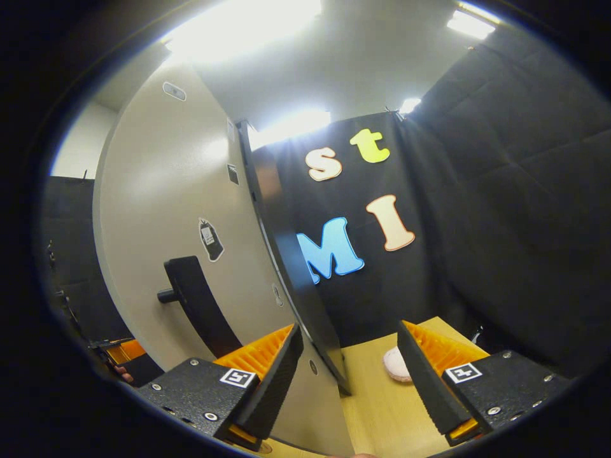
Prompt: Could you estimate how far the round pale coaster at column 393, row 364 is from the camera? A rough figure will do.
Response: 407 millimetres

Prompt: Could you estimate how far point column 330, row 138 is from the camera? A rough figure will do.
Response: 1158 millimetres

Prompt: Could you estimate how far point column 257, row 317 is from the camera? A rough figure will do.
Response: 251 millimetres

